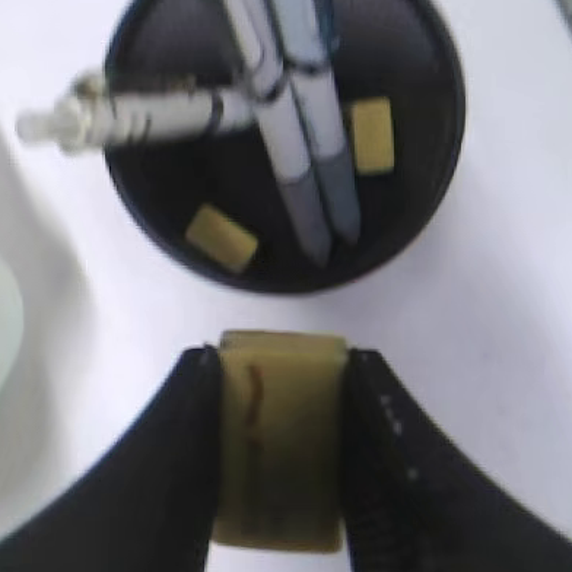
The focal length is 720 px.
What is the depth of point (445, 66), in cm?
16.5
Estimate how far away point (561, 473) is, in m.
0.252
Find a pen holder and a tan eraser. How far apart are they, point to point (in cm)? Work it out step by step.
Pen holder: pixel (399, 47), depth ~ 17.3 cm
Tan eraser: pixel (279, 438), depth ~ 11.2 cm
Offset across the image ~ 8.0 cm
Depth offset = 17.3 - 11.2 = 6.1 cm
Straight-line distance = sqrt(offset across the image**2 + depth offset**2) = sqrt(8.0**2 + 6.1**2) = 10.1 cm
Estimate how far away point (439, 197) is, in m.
0.161
